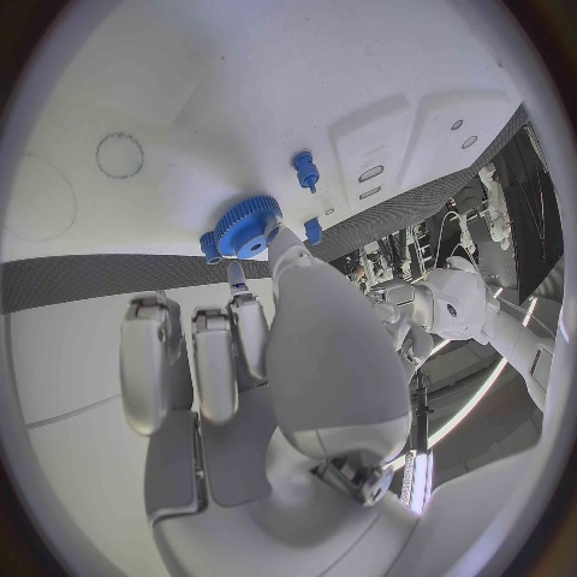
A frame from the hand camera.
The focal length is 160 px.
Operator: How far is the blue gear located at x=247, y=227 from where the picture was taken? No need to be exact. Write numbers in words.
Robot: Five inches
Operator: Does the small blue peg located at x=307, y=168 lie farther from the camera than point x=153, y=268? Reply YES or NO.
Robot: NO
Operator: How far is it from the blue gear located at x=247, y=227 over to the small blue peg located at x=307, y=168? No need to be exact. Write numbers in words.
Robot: Two inches
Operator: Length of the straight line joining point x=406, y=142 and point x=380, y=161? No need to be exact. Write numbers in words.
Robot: One inch
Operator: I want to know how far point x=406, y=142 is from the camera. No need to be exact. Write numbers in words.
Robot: Three inches
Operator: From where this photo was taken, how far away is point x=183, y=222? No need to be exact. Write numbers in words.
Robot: Four inches
